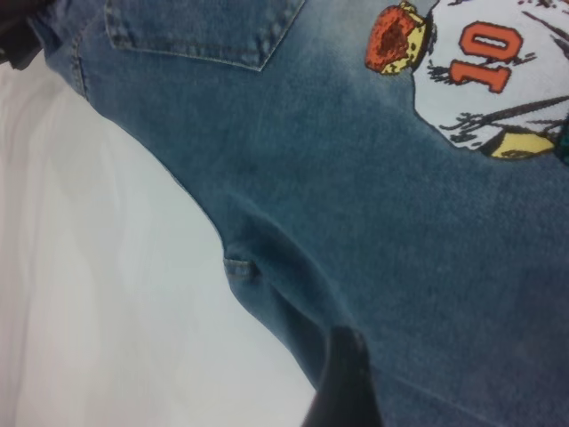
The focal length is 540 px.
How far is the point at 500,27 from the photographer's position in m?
0.167

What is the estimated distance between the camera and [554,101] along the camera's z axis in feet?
0.520

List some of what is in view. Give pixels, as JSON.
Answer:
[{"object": "denim", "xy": [400, 222]}]

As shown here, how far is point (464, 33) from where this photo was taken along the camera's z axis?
17.5 cm

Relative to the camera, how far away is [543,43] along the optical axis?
159 mm
